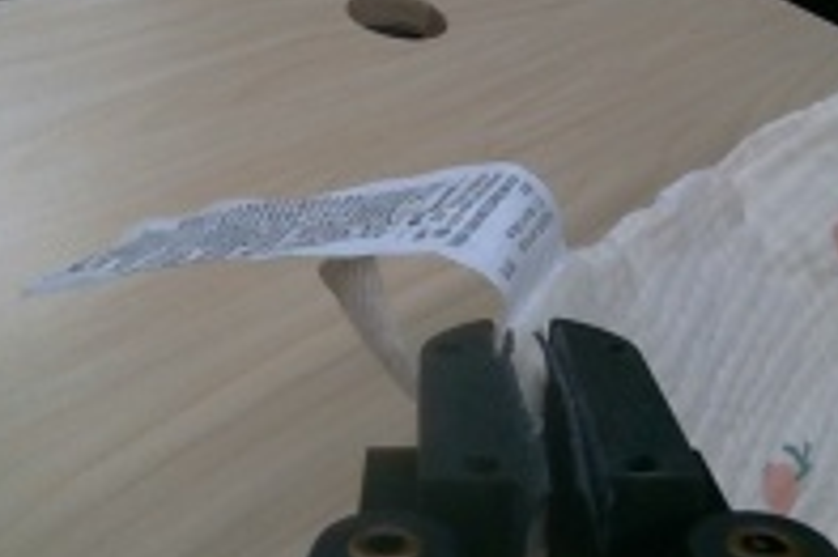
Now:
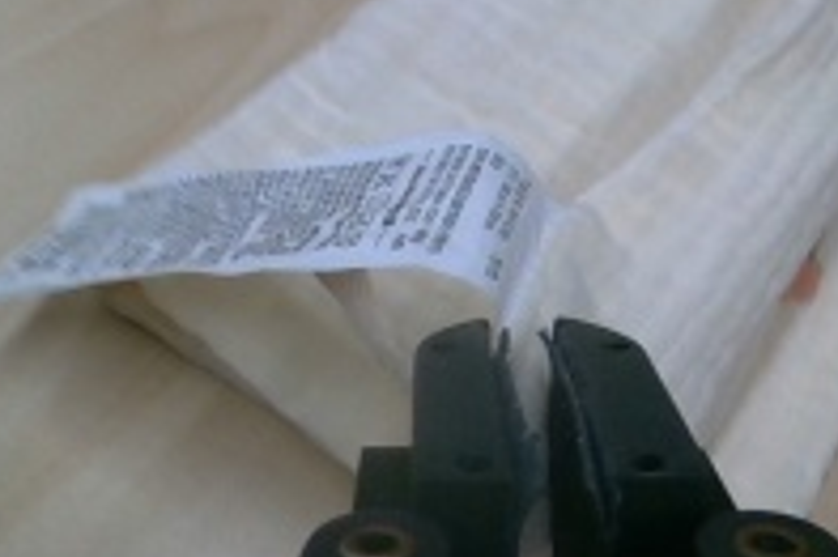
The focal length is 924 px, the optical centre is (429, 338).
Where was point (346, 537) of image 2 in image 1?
on the gripper
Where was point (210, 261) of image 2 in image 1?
moved
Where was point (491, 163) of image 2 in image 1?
moved
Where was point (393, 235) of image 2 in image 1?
moved
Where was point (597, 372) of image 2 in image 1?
on the gripper
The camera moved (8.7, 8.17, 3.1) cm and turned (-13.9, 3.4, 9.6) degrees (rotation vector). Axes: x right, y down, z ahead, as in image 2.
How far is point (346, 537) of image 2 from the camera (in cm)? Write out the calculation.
Same point in image 1: it moves with the camera, so can't triangulate
Estimated depth ≈ 7.0 cm
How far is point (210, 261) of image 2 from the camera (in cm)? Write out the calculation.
Same point in image 1: it moved, so can't triangulate
Estimated depth ≈ 11.5 cm
